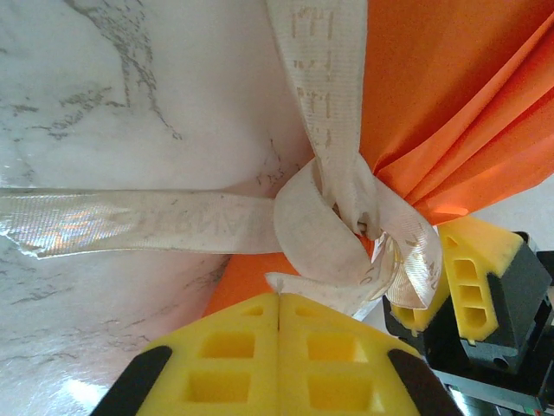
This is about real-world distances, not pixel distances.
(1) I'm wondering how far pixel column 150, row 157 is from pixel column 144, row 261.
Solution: The distance is about 5.0 cm.
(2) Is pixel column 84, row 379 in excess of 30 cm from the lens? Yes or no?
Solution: no
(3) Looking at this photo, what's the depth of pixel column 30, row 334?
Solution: Somewhere near 12.1 cm.
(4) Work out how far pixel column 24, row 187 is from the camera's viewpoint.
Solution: Depth: 8.8 cm.
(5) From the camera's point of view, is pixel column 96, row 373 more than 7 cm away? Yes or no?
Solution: yes
